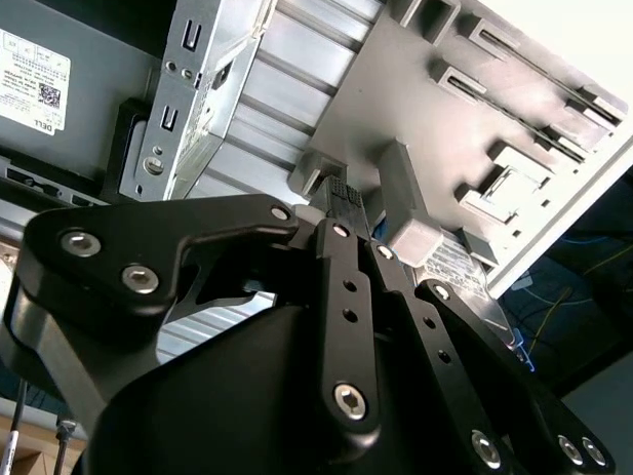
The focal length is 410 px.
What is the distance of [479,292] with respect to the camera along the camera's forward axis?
0.327 meters

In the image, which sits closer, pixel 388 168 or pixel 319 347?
pixel 319 347

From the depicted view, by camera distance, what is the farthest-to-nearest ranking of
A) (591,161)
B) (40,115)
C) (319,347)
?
(591,161) → (40,115) → (319,347)

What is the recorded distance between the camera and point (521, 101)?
0.329 meters

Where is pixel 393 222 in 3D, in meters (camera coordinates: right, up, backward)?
(0.049, 0.010, -0.260)

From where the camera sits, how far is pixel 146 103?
19.1 centimetres

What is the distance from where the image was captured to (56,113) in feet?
0.647

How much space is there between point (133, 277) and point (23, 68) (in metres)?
0.178

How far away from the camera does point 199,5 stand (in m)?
0.155

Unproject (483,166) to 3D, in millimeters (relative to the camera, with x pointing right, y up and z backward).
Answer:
(150, 64, -363)

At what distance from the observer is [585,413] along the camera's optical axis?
5.589 feet

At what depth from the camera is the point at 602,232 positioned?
130.0cm

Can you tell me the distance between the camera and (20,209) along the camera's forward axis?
1.372ft

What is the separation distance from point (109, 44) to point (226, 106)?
6.46 inches

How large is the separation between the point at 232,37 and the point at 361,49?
147 millimetres

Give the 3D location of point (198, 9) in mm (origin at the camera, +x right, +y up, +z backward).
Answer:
(-46, 89, -156)

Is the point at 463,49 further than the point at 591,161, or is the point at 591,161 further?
the point at 591,161

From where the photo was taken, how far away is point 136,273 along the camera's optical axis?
0.072 m

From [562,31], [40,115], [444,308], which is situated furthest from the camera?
[562,31]

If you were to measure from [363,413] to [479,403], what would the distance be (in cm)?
2.7

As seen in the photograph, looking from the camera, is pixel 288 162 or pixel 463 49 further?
pixel 288 162

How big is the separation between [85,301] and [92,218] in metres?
0.020

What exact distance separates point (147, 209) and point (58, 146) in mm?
159
